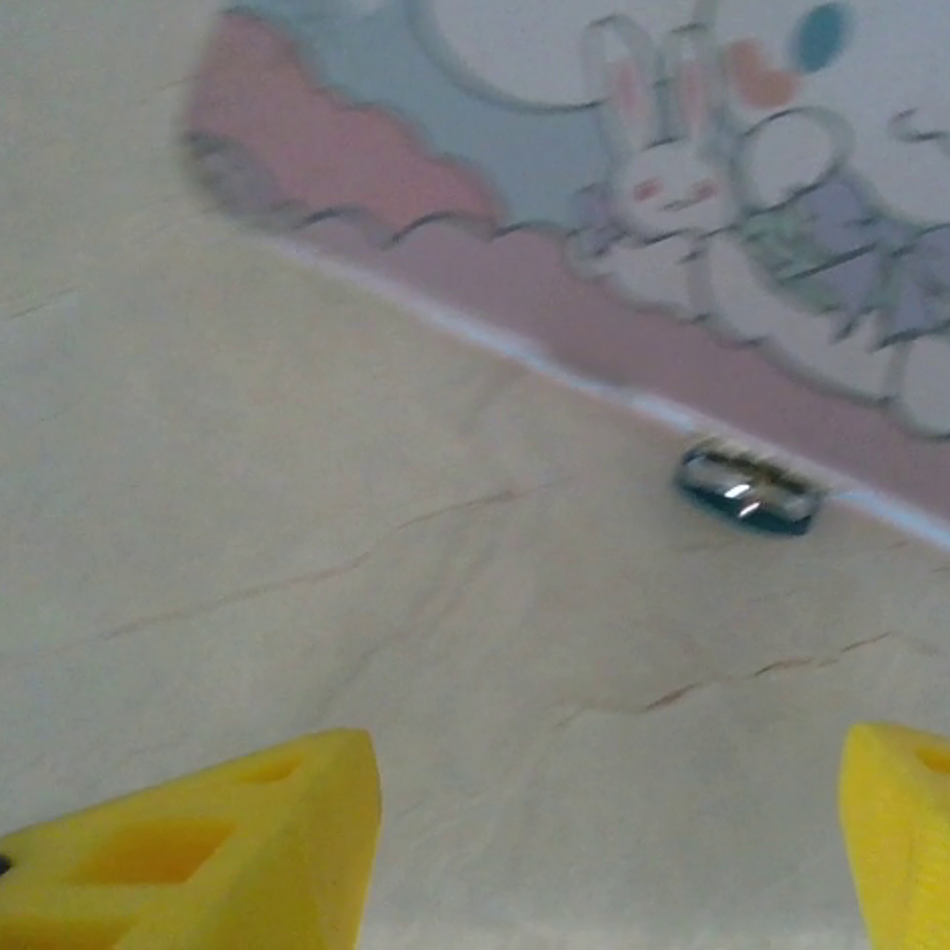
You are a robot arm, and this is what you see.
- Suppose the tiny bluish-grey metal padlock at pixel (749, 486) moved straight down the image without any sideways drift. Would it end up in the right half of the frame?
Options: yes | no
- yes
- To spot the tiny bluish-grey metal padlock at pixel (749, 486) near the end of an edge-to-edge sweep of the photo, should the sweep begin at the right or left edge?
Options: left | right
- left
